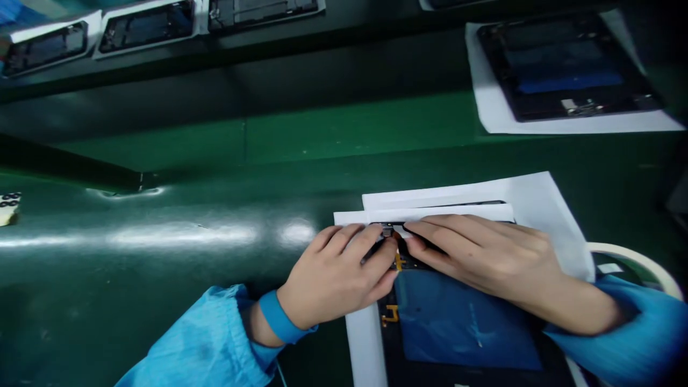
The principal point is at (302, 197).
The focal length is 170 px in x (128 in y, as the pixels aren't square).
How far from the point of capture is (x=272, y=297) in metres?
0.18

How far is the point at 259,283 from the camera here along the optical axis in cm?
22.3

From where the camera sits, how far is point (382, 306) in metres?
0.19

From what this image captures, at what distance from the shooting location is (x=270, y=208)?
0.25 meters

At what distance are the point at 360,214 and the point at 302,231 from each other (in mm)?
82

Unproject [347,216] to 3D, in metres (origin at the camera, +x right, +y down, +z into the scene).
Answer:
(0.059, 0.034, 0.228)

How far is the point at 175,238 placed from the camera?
0.26 m

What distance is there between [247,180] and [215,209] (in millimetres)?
75

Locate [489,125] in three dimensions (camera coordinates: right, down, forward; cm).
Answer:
(25.5, -12.7, 23.5)

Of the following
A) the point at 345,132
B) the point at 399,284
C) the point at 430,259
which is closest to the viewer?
the point at 430,259

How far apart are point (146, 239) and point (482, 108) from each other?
0.56m

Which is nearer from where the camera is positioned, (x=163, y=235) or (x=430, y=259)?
(x=430, y=259)

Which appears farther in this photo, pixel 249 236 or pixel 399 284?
pixel 249 236

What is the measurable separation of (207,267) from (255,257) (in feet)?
0.24

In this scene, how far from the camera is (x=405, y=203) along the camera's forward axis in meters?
0.22

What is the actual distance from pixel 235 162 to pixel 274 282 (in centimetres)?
23.5

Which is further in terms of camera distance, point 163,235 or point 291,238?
point 163,235

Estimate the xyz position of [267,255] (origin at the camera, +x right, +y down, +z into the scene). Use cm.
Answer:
(-4.6, 10.4, 22.8)

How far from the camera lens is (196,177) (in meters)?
0.28

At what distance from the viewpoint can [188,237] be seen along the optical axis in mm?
254

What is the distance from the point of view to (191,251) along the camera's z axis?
0.25m

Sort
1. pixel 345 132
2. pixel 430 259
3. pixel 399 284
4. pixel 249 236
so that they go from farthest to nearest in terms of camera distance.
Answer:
pixel 345 132, pixel 249 236, pixel 399 284, pixel 430 259

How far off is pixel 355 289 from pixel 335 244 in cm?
5.3
